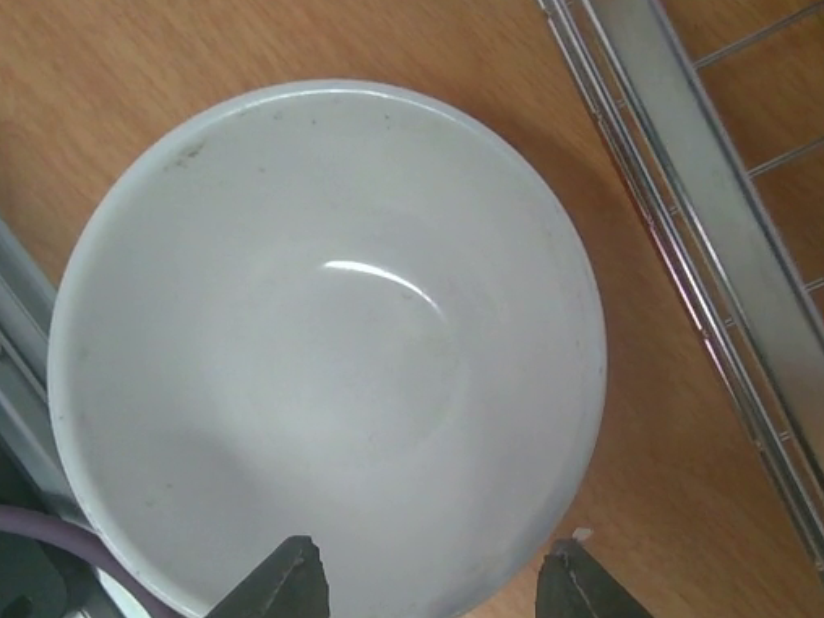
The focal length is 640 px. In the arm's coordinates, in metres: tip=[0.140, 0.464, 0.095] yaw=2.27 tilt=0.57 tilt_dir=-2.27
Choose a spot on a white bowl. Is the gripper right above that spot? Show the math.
White bowl: at (326, 331)
Going straight down, the gripper lands at: (458, 518)
Offset right in the image ≈ -0.037 m
Offset up in the image ≈ 0.047 m
Image right, in the arm's axes = (cos(yaw), sin(yaw)) = (cos(2.27), sin(2.27)) = (-0.644, 0.765)
Image up, in the arm's axes = (-sin(yaw), cos(yaw)) = (-0.765, -0.644)
Move = offset right × image right + offset up × image up = -0.037 × (-0.644, 0.765) + 0.047 × (-0.765, -0.644) = (-0.012, -0.059) m
Target = tip + move = (0.140, 0.464) + (-0.012, -0.059) = (0.128, 0.405) m
Length of the move = √((-0.012)² + (-0.059)²) = 0.060 m
Lined up (within 0.02 m)? 0.060 ≥ 0.02, so no
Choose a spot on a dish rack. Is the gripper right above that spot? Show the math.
Dish rack: at (798, 221)
Going straight down, the gripper lands at: (458, 518)
Offset right in the image ≈ 0.093 m
Offset up in the image ≈ 0.078 m
Image right, in the arm's axes = (cos(yaw), sin(yaw)) = (cos(2.27), sin(2.27)) = (-0.644, 0.765)
Image up, in the arm's axes = (-sin(yaw), cos(yaw)) = (-0.765, -0.644)
Move = offset right × image right + offset up × image up = 0.093 × (-0.644, 0.765) + 0.078 × (-0.765, -0.644) = (-0.120, 0.021) m
Target = tip + move = (0.140, 0.464) + (-0.120, 0.021) = (0.020, 0.485) m
Length of the move = √((-0.120)² + 0.021²) = 0.122 m
Lined up (within 0.02 m)? 0.122 ≥ 0.02, so no
